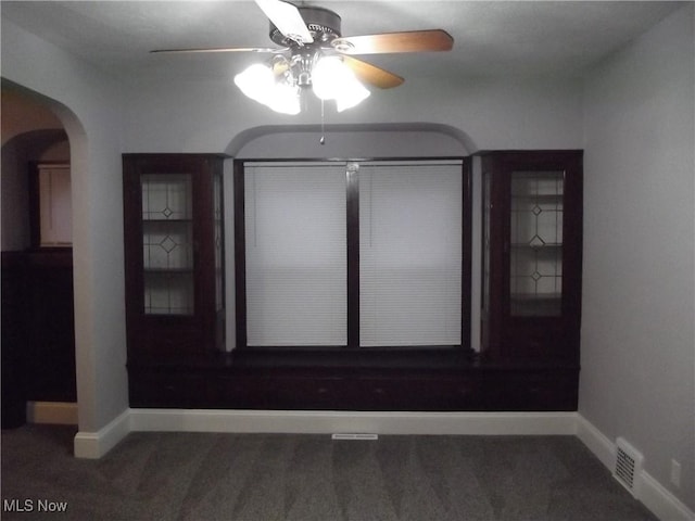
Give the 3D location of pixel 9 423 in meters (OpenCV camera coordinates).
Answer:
(-2.61, 1.26, 3.89)

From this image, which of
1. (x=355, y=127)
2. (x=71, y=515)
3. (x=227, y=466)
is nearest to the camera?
(x=71, y=515)

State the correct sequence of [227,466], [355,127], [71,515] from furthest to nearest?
1. [355,127]
2. [227,466]
3. [71,515]

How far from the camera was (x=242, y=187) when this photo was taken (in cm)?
419

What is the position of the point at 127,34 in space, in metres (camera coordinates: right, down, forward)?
(-1.24, -1.28, 2.85)

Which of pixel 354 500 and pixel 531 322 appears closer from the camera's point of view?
pixel 354 500

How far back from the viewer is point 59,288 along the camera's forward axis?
4016 mm

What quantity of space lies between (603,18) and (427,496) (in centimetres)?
281

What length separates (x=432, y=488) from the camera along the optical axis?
303 centimetres

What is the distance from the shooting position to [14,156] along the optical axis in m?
4.06

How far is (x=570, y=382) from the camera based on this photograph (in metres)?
3.75

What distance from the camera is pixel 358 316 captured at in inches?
166

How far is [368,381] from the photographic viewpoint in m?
3.82

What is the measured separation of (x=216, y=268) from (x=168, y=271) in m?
0.37

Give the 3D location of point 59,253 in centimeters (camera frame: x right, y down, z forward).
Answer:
(-225, -6, 394)

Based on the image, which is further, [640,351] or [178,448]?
[178,448]

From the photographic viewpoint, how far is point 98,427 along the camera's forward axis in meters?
3.49

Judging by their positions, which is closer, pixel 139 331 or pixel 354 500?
pixel 354 500

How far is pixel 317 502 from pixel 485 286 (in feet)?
6.63

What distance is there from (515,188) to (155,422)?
10.7ft

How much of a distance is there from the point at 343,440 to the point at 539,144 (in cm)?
261

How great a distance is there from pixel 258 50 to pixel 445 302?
2714mm

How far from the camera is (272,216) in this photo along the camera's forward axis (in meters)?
4.20
